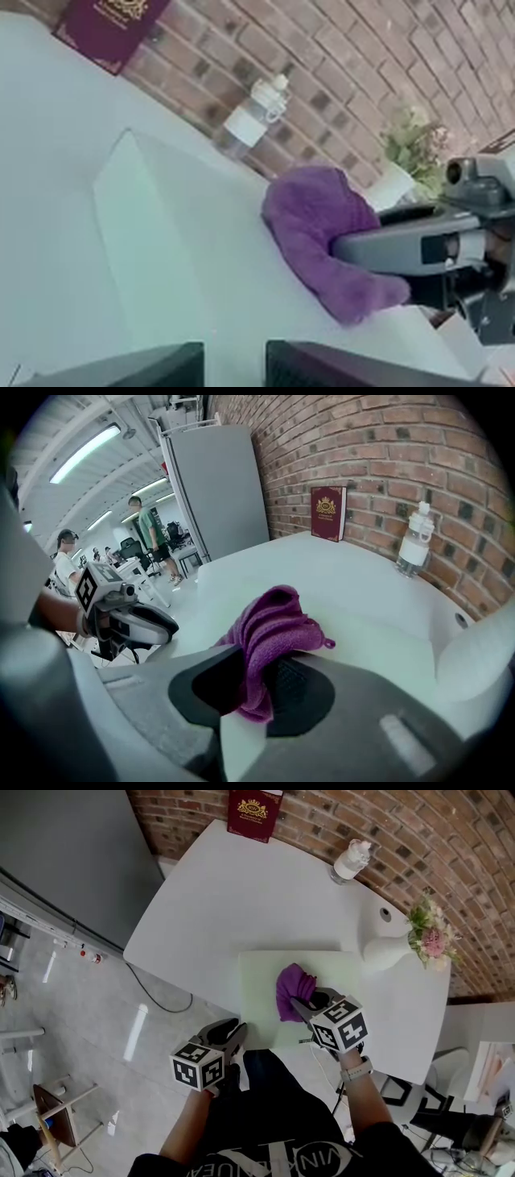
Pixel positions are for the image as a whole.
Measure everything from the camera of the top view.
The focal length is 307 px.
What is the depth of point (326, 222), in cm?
21.6
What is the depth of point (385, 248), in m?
0.190
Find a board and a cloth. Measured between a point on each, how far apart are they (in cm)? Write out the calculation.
Board: at (172, 267), depth ≈ 13.9 cm
Cloth: at (326, 236), depth ≈ 21.5 cm
Offset in the image plane ≈ 9.5 cm
Depth offset = 21.5 - 13.9 = 7.6 cm
Total distance = √(offset in the image plane² + depth offset²) = √(9.5² + 7.6²) = 12.2 cm
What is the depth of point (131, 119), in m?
0.442
